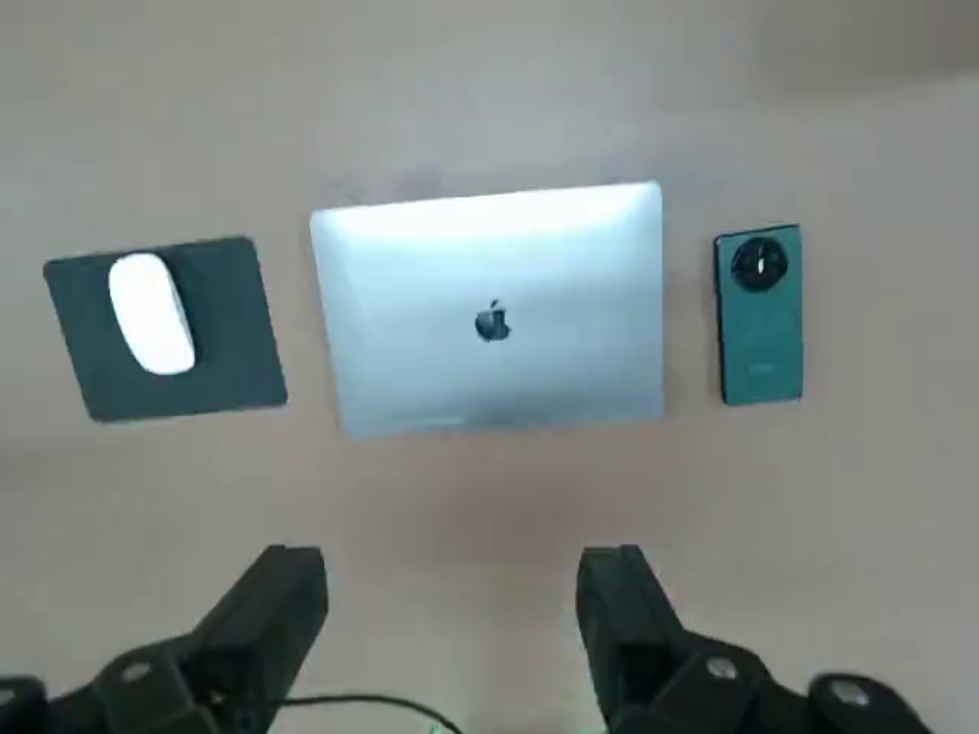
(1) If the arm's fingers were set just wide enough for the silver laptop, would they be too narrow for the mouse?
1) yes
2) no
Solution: 2) no
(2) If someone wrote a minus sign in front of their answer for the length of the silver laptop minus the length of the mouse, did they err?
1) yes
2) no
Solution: 1) yes
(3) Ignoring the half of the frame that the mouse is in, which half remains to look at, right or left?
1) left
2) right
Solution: 2) right
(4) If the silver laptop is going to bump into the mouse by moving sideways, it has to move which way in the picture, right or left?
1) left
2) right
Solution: 1) left
